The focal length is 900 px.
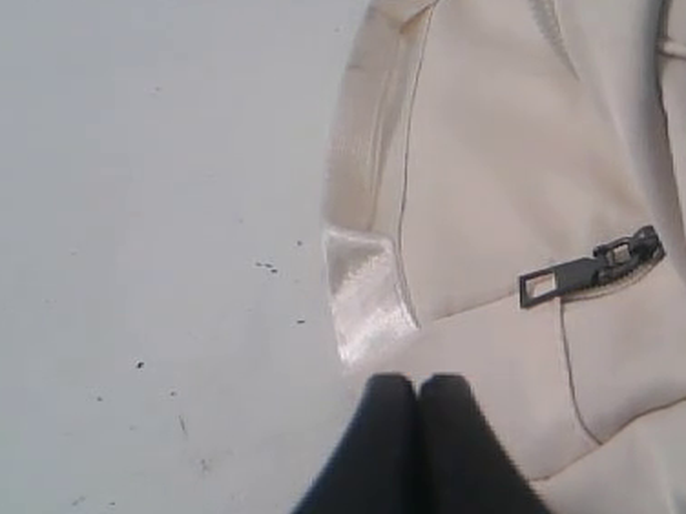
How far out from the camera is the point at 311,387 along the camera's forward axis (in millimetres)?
273

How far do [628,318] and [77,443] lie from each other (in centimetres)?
16.3

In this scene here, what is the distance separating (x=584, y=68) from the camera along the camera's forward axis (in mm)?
157

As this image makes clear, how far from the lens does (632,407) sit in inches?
7.33

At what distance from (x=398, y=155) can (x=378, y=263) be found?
4.2 cm

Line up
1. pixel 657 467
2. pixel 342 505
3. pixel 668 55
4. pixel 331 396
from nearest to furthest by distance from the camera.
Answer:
pixel 342 505, pixel 668 55, pixel 657 467, pixel 331 396

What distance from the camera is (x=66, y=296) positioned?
0.311 m

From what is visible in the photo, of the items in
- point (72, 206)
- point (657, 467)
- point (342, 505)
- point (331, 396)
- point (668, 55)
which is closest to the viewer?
point (342, 505)

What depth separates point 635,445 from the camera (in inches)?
7.16

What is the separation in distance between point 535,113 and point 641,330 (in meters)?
0.089

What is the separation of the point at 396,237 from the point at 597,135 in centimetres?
6.5

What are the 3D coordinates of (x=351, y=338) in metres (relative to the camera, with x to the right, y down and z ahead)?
(0.003, 0.024, 0.265)

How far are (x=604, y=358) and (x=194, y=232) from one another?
0.570ft

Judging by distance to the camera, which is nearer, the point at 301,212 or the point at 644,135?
the point at 644,135

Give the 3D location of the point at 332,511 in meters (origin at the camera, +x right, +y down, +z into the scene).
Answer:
(-0.001, 0.023, 0.085)

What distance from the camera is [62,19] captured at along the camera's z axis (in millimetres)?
437

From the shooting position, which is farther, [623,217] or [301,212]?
[301,212]

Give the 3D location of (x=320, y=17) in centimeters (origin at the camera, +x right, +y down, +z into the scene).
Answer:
(-1.1, -11.4, 42.2)

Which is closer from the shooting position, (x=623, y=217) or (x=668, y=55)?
(x=668, y=55)

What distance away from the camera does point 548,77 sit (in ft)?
0.857

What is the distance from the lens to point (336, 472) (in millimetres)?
91

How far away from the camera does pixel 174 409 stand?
27.4cm
